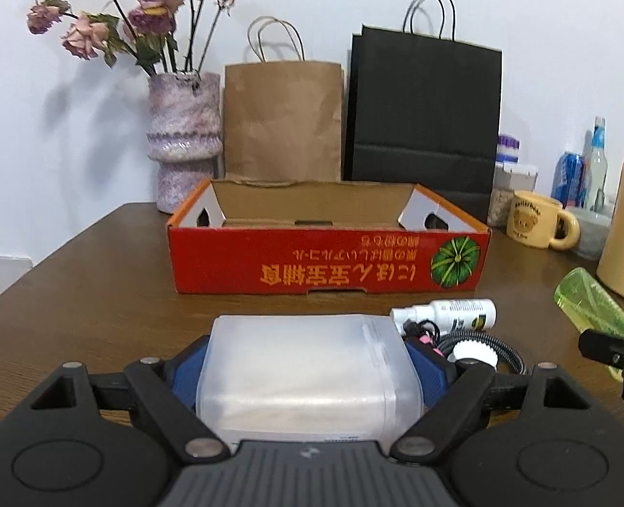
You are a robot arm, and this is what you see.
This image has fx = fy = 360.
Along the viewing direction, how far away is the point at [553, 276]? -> 16.7 inches
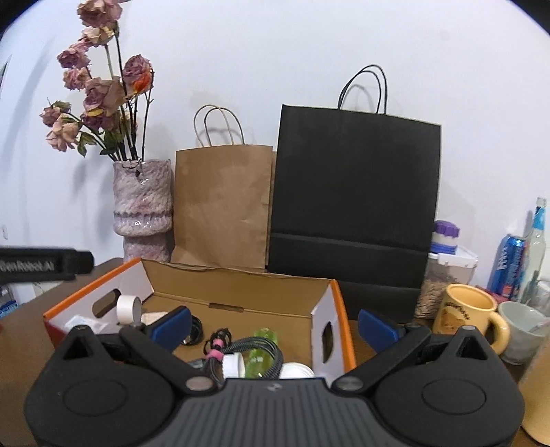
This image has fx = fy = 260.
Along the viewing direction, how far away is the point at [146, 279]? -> 16.0 inches
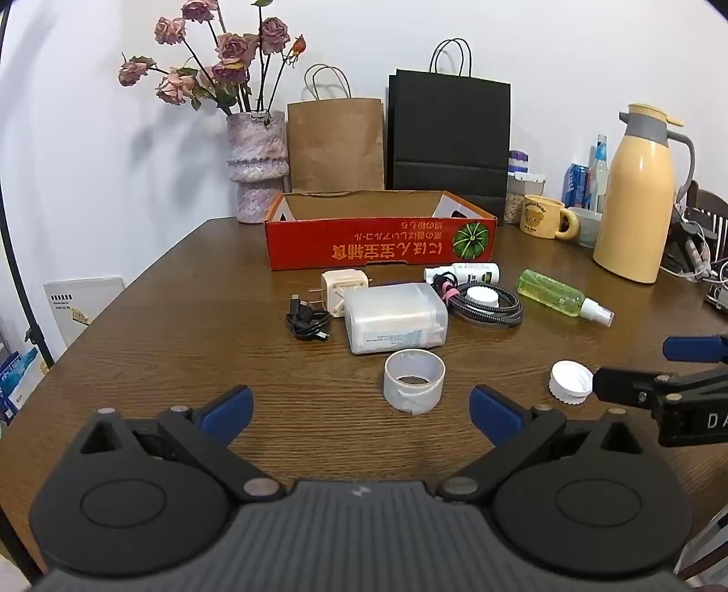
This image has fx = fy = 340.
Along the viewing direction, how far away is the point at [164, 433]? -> 2.9 inches
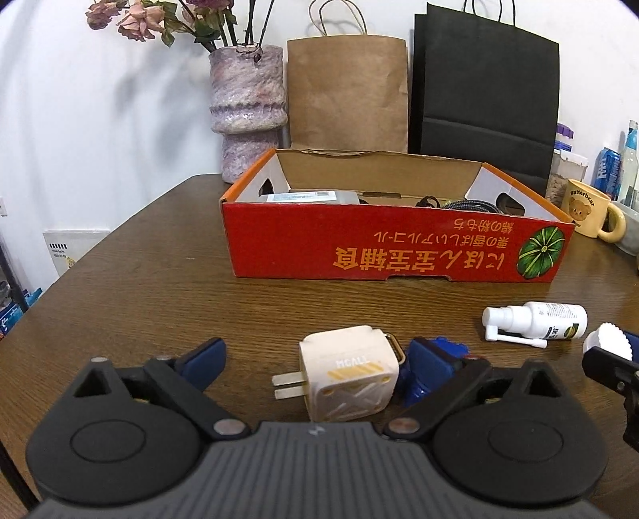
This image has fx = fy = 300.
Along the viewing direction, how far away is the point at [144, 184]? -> 24.8 inches
